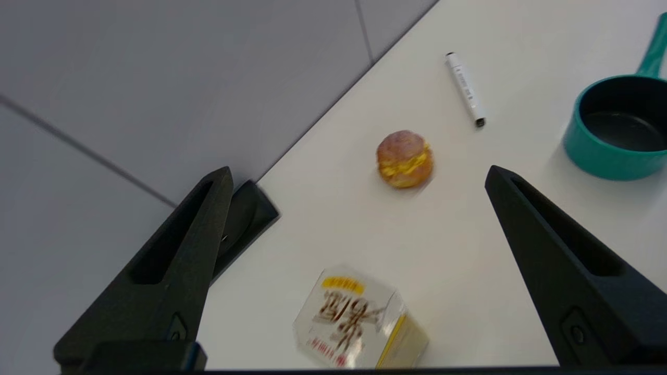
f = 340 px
point-to-point distance the snack box located at column 359, row 318–the pot located at column 617, row 130: 429 mm
distance from camera to the cream puff located at column 405, row 159: 447 mm
measured depth of the snack box located at column 359, row 318: 209 mm
measured depth of the pot located at column 617, row 130: 420 mm
the marker located at column 465, row 88 range from camera: 507 mm
